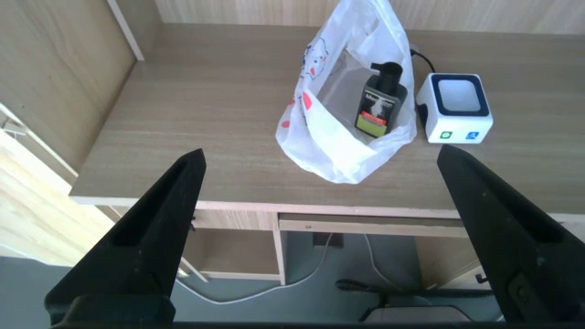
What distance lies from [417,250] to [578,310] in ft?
3.738

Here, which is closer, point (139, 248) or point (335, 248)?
point (139, 248)

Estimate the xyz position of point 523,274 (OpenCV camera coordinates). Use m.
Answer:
(0.063, 0.028, 0.079)

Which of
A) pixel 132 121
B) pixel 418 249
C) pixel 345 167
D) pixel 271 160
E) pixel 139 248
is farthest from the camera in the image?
pixel 418 249

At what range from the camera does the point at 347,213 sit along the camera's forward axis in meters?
0.454

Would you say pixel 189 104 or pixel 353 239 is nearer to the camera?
pixel 189 104

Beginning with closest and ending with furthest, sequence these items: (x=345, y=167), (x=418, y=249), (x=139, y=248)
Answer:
(x=139, y=248)
(x=345, y=167)
(x=418, y=249)

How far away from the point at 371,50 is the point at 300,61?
5.71 inches

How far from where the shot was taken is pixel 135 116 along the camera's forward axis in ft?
1.784

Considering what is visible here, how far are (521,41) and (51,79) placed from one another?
910mm

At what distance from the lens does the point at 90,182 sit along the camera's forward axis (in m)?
0.472

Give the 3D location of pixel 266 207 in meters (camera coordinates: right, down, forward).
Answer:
(-0.029, 0.055, 0.452)

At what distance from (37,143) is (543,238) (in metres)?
0.562

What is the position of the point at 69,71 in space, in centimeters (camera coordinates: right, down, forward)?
(-33.6, -15.4, 47.4)

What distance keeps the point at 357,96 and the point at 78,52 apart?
47.4 centimetres

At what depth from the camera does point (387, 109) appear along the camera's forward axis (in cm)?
45.3

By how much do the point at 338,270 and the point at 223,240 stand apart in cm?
41.2

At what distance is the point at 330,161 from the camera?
429mm

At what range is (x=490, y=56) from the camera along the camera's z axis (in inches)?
25.22

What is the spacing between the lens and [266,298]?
3.334 ft

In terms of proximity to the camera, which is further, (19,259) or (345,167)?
(19,259)

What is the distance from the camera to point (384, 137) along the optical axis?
0.423 meters

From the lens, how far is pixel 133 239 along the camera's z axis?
0.278ft
